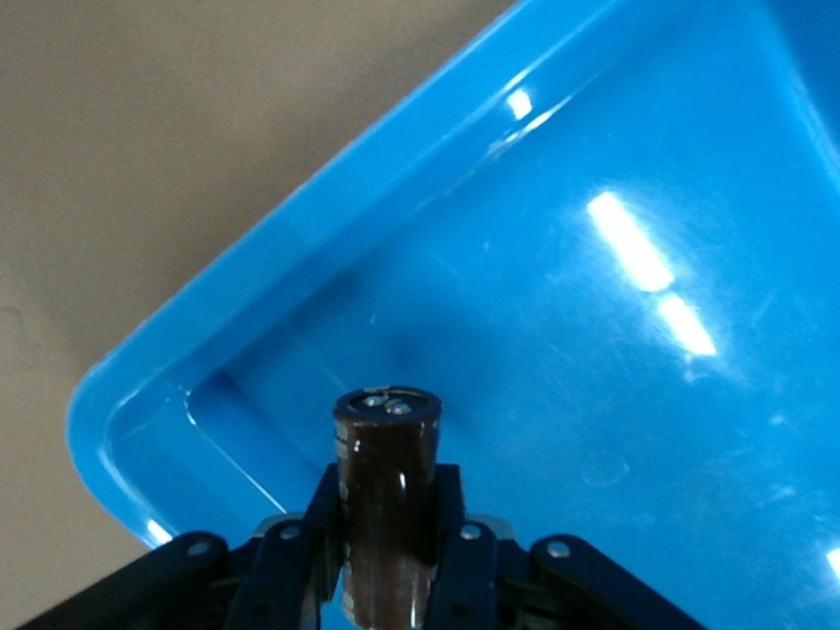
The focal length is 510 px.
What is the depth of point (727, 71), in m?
0.134
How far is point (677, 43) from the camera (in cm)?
13.2
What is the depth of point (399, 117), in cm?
11.5
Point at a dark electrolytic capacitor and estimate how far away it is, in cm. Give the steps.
Pixel: (386, 425)
Edges: (343, 508), (433, 508)
Size in the image = 433 − 343 = 90 px
Real size ≈ 2.3 cm
Distance = focal length × real size ÷ size in the image = 510 × 2.3 ÷ 90 = 13.0 cm
